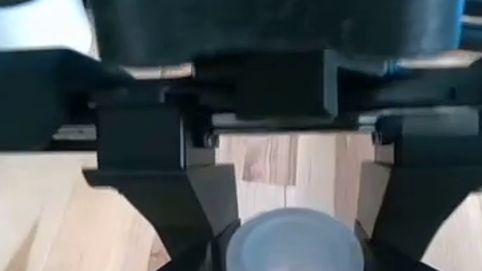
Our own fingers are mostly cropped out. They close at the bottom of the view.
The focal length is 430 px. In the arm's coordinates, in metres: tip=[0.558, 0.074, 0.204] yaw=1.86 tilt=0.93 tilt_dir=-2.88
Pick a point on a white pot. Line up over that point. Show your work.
White pot: at (44, 23)
Where the gripper would land: (295, 258)
Error right in the image ≈ -0.179 m
Error up in the image ≈ 0.260 m
Image right, in the arm's axes = (cos(yaw), sin(yaw)) = (cos(1.86), sin(1.86)) = (-0.285, 0.958)
Image up, in the arm's axes = (-sin(yaw), cos(yaw)) = (-0.958, -0.285)
Move = error right · image right + error up · image up = -0.179 · (-0.285, 0.958) + 0.260 · (-0.958, -0.285) = (-0.198, -0.246) m
New position = tip + move = (0.558, 0.074) + (-0.198, -0.246) = (0.360, -0.172) m
Length of the move = √((-0.198)² + (-0.246)²) = 0.316 m
Already lined up (within 0.02 m)? 0.316 ≥ 0.02, so no
